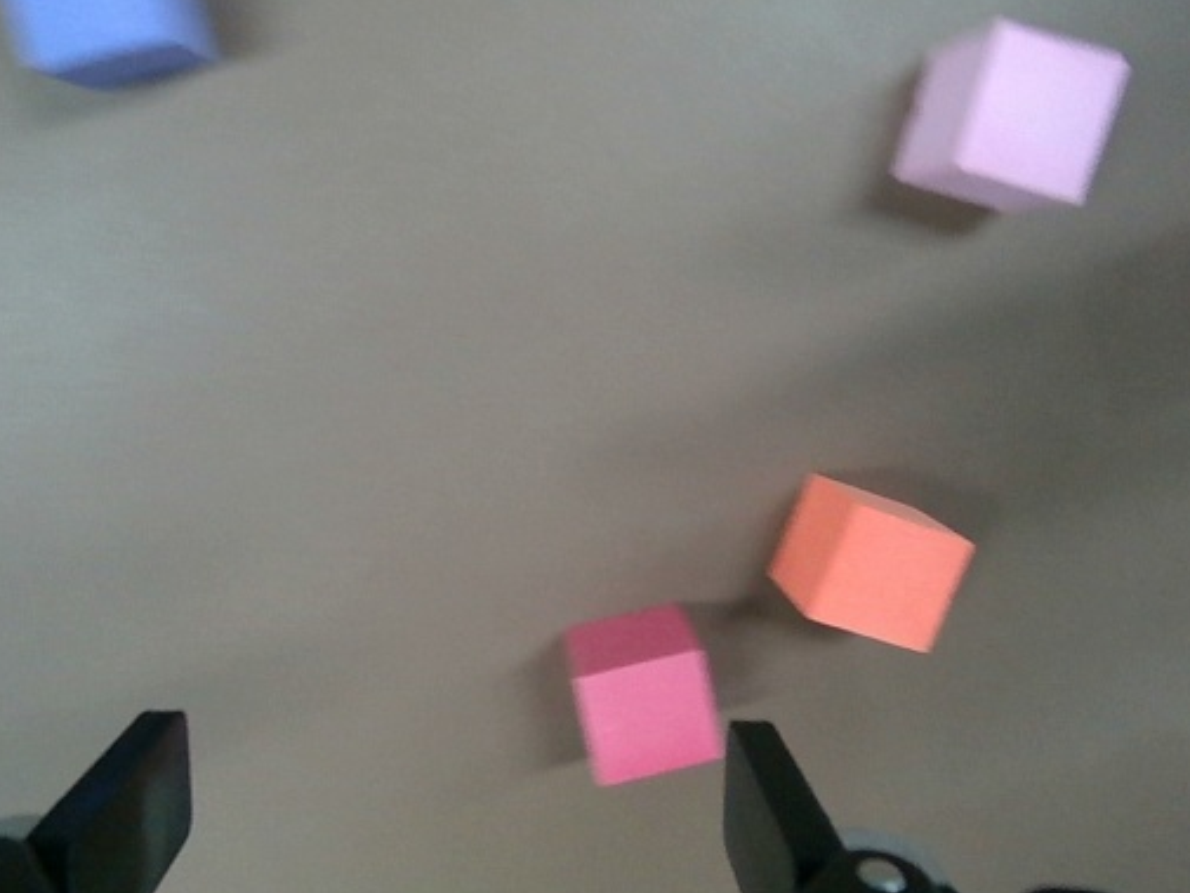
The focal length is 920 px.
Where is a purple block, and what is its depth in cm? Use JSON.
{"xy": [1014, 109], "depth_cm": 38.5}
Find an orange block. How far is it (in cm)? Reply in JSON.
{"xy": [868, 564], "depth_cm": 42.2}
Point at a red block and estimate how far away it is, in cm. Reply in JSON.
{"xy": [642, 686], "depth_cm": 43.1}
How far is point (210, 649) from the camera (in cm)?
47.9
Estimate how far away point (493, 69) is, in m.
0.43
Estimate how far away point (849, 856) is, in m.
0.11
